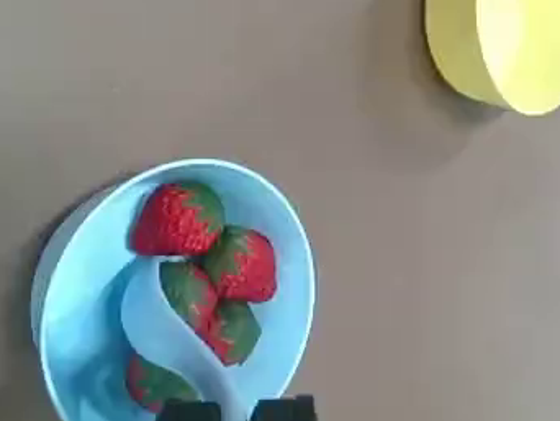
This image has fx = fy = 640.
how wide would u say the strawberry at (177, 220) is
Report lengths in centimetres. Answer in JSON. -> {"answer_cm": 3.5}
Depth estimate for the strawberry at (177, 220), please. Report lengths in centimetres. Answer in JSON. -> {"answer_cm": 24.3}
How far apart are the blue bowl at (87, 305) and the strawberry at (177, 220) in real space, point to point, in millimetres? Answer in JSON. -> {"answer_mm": 52}
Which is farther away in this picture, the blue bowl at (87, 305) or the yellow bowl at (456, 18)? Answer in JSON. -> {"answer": "yellow bowl"}
